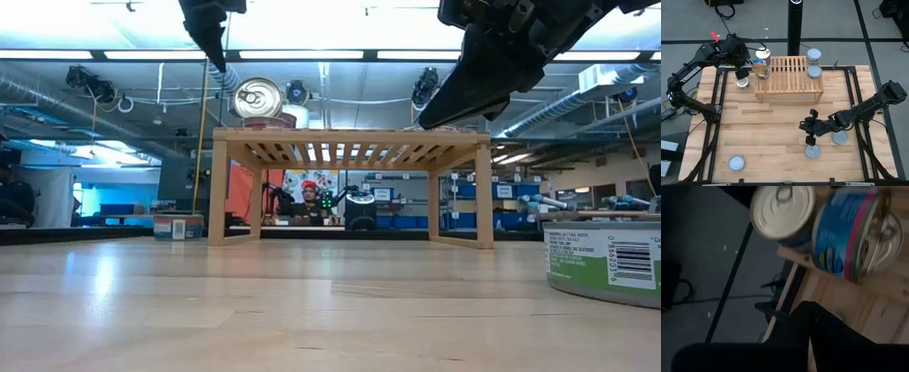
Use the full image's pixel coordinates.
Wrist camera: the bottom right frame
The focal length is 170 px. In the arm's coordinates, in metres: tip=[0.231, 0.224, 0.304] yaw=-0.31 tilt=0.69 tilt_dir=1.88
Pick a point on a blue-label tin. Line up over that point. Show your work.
Blue-label tin: at (849, 235)
Spot straight below the gripper: (858, 312)
Error right in the picture ≈ 0.024 m, after correcting for the viewing angle (in raw pixels, the point is left of the landing spot)
Error up in the picture ≈ 0.055 m
Picture right, in the arm's axes = (cos(yaw), sin(yaw)) = (cos(-0.31), sin(-0.31)) = (0.952, -0.305)
Picture up, in the arm's axes = (-sin(yaw), cos(yaw)) = (0.305, 0.952)
Move = error right · picture right + error up · picture up = 0.024 · (0.952, -0.305) + 0.055 · (0.305, 0.952) = (0.040, 0.045) m
New position = tip + move = (0.231, 0.224) + (0.040, 0.045) = (0.271, 0.269) m
Length of the move = √(0.040² + 0.045²) = 0.060 m
Lined up before the move (within 0.02 m)? 0.060 ≥ 0.02, so no
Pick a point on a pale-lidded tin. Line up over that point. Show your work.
Pale-lidded tin: at (783, 212)
Spot straight below the gripper: (858, 312)
Error right in the picture ≈ -0.050 m
Error up in the picture ≈ 0.114 m
Picture right, in the arm's axes = (cos(yaw), sin(yaw)) = (cos(-0.31), sin(-0.31)) = (0.952, -0.305)
Picture up, in the arm's axes = (-sin(yaw), cos(yaw)) = (0.305, 0.952)
Move = error right · picture right + error up · picture up = -0.050 · (0.952, -0.305) + 0.114 · (0.305, 0.952) = (-0.013, 0.124) m
New position = tip + move = (0.231, 0.224) + (-0.013, 0.124) = (0.218, 0.348) m
Length of the move = √((-0.013)² + 0.124²) = 0.125 m
Lined up before the move (within 0.02 m)? 0.125 ≥ 0.02, so no
